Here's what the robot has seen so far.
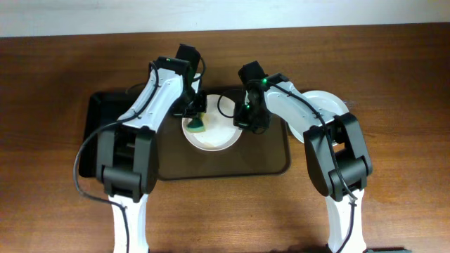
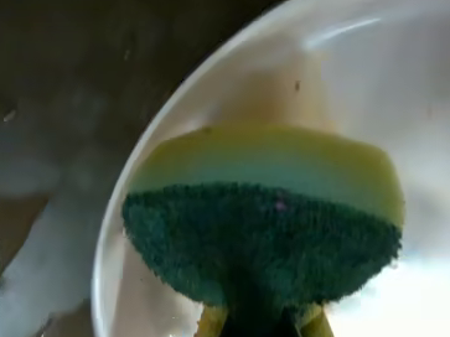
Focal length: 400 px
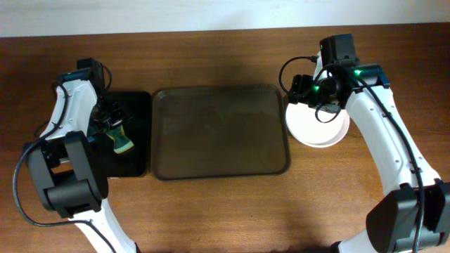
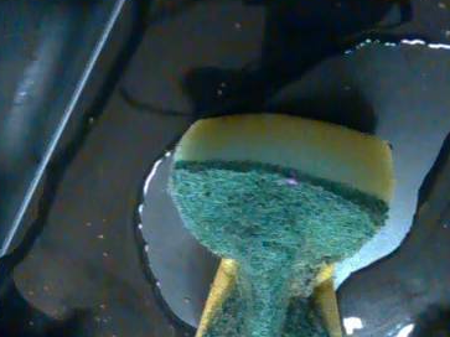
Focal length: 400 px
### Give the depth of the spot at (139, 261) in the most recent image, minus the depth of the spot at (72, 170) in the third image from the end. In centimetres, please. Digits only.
2.9

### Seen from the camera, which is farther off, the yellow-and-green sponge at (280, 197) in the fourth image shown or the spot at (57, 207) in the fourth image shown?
spot at (57, 207) in the fourth image shown

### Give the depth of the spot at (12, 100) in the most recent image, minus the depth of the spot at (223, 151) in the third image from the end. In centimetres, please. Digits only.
2.4

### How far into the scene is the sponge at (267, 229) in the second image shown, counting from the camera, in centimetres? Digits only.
8.1

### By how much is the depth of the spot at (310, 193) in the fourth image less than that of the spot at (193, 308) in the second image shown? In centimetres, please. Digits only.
4.8

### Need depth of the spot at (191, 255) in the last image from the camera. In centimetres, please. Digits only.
14.3

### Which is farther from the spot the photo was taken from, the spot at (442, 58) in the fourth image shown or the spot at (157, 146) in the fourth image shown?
spot at (157, 146) in the fourth image shown

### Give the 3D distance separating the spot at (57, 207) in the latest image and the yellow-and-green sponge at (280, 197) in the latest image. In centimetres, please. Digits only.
9.0

